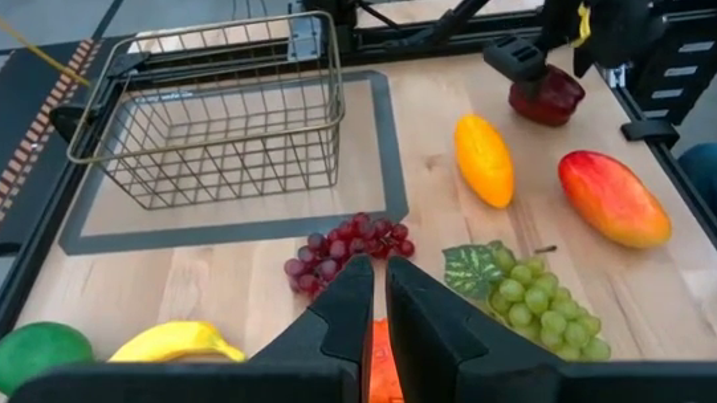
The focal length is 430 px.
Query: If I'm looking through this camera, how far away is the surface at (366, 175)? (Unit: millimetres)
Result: 524mm from the camera.
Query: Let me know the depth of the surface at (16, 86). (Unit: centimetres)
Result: It's 223.6cm away.
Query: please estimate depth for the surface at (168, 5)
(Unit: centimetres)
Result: The surface at (168, 5) sits about 266.4cm away.
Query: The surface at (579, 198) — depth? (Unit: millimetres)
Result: Maybe 441mm.
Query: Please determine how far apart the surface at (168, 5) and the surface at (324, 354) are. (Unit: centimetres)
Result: About 313.3cm apart.
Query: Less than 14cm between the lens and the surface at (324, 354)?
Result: Yep
